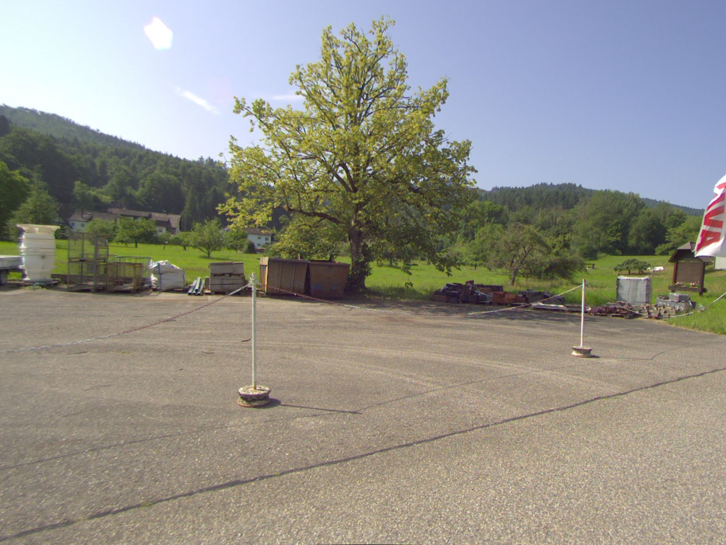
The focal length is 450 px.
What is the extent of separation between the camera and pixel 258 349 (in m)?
7.31

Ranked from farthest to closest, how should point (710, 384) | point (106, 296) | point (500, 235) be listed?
1. point (500, 235)
2. point (106, 296)
3. point (710, 384)

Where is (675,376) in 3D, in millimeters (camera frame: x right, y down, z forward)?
(4614, 1478, 6499)

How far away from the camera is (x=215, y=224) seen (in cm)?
6793

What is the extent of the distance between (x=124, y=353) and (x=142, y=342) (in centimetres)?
71

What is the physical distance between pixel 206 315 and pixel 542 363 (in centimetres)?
762

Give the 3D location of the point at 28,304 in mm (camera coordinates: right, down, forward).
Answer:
(-8232, 753, 11154)

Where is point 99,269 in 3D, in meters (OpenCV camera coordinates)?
(-9.19, -0.10, 15.75)

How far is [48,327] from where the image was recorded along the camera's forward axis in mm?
8378

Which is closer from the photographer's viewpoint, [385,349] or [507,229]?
[385,349]

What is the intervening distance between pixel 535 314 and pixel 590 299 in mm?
6397

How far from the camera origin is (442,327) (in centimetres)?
1044

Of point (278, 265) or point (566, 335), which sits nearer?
point (566, 335)

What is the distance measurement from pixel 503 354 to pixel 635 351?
8.95ft

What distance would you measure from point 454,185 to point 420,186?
65.4 inches

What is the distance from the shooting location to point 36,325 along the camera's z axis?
8545mm

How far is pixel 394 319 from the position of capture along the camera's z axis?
11.3 meters

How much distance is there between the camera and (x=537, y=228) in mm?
47132

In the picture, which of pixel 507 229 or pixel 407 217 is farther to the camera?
pixel 507 229

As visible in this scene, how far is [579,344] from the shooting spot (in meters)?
8.15

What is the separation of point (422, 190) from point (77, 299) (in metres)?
12.0

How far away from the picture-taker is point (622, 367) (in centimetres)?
699

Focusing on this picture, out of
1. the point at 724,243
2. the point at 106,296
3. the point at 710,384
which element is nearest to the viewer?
the point at 710,384
